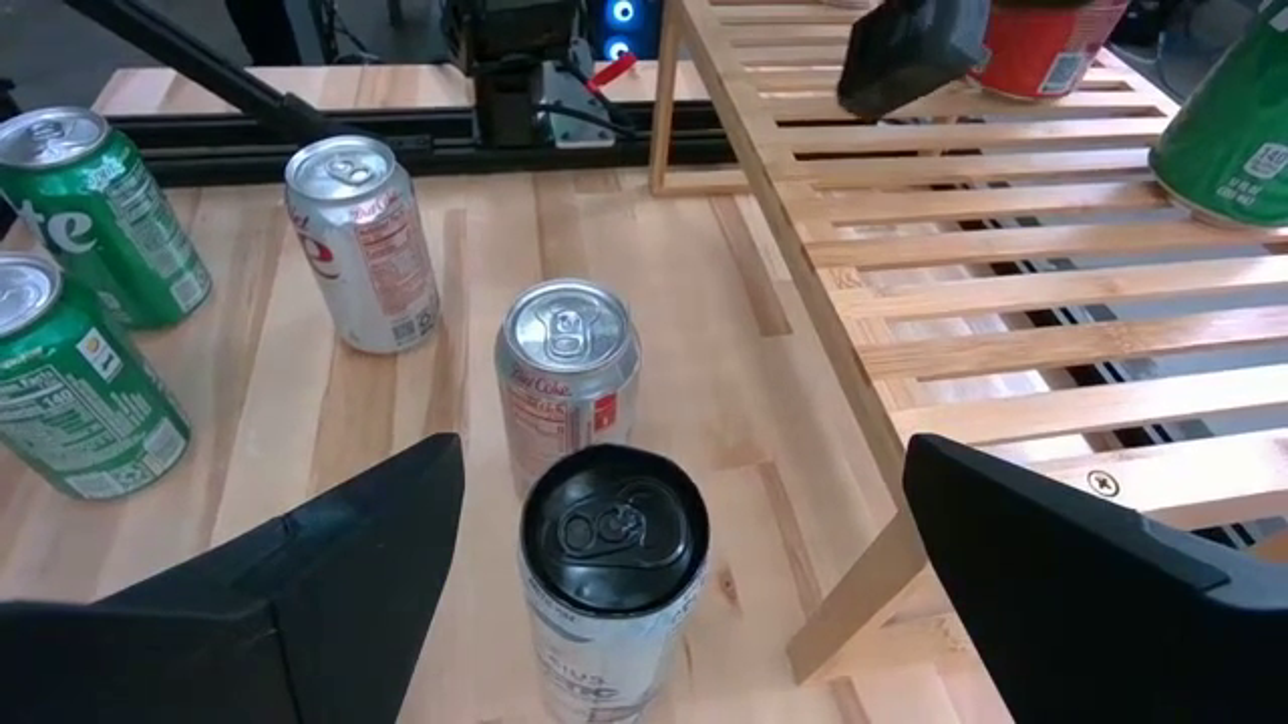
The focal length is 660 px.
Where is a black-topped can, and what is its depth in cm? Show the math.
Position in the image: (614, 535)
Edge pixels: (526, 584), (701, 584)
Size in pixels = 701 - 526 = 175 px
True size ≈ 4.8 cm
Depth = focal length · true size / size in pixels = 660 · 4.8 / 175 = 18.1 cm
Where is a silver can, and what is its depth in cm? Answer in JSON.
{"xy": [351, 194], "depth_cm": 33.1}
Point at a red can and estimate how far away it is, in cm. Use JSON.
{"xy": [1043, 41], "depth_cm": 32.1}
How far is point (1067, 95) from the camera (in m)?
0.35
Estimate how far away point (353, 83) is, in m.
0.62
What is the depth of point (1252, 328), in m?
0.24
